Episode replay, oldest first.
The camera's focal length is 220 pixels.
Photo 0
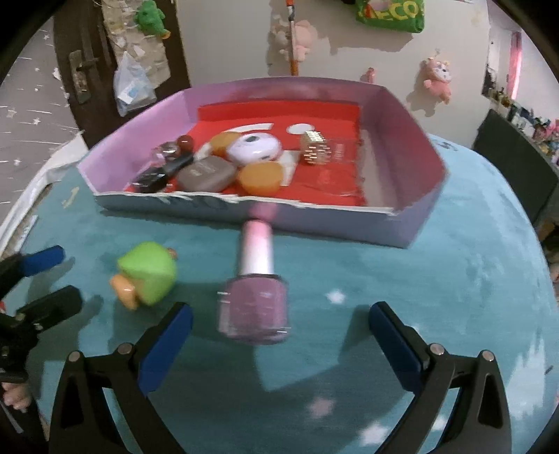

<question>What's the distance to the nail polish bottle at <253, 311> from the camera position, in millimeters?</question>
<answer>It's 101 mm away.</answer>
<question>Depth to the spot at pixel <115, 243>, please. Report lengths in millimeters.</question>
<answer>It's 160 mm away.</answer>
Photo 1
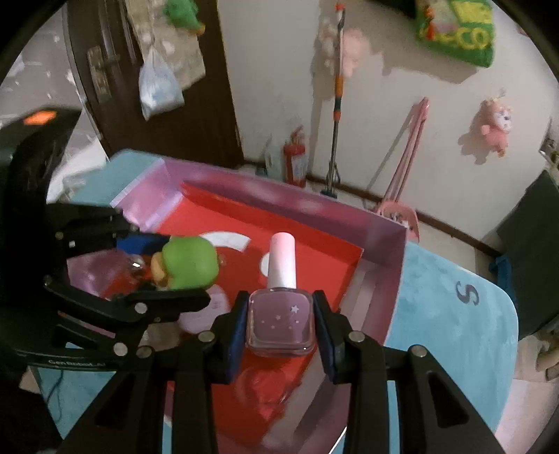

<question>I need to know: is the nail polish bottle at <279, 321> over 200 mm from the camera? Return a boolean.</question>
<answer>false</answer>
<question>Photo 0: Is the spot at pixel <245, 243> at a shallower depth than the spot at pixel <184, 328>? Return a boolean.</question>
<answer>false</answer>
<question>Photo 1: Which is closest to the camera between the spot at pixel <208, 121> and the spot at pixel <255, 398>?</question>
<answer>Should be the spot at pixel <255, 398>.</answer>
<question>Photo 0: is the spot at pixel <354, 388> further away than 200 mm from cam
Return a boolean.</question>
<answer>false</answer>
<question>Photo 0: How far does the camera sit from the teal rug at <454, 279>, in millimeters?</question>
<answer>Approximately 116 mm.</answer>
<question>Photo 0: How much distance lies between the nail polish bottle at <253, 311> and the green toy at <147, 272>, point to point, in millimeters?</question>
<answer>Approximately 66 mm.</answer>
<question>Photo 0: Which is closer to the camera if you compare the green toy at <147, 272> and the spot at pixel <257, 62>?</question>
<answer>The green toy at <147, 272>, I think.</answer>
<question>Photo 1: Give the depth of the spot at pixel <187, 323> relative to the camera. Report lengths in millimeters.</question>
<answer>It's 173 mm away.</answer>
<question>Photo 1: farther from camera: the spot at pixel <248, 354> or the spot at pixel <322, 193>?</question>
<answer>The spot at pixel <322, 193> sits farther back.</answer>
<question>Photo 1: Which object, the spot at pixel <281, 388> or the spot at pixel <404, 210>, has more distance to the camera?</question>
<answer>the spot at pixel <404, 210></answer>
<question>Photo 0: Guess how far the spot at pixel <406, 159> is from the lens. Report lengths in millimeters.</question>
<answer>Maybe 145 mm.</answer>
